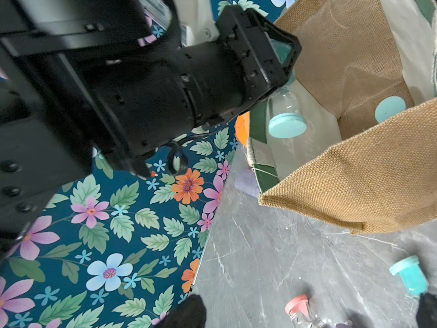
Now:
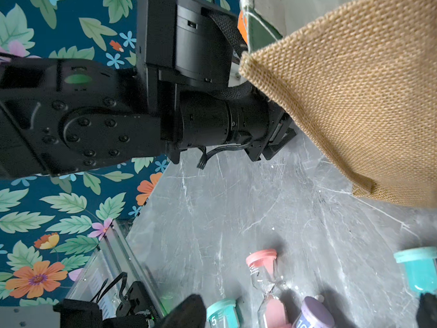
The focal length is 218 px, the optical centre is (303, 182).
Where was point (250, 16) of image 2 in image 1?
[256, 170]
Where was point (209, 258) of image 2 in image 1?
[255, 319]
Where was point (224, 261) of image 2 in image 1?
[268, 317]
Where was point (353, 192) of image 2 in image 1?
[350, 232]
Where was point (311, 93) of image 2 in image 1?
[297, 194]
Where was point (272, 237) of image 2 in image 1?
[300, 285]
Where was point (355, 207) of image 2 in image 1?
[356, 242]
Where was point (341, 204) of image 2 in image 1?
[345, 242]
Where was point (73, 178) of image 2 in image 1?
[134, 285]
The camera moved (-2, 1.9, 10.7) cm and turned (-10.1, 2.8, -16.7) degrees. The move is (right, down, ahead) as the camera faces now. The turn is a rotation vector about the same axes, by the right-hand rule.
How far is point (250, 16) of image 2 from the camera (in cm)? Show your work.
In image 1: (256, 170)
Lens distortion: small, but non-square pixels can throw off triangulation
Depth ≈ 12.6 cm
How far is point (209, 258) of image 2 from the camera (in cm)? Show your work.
In image 1: (255, 319)
Lens distortion: small, but non-square pixels can throw off triangulation
Depth ≈ 38.9 cm
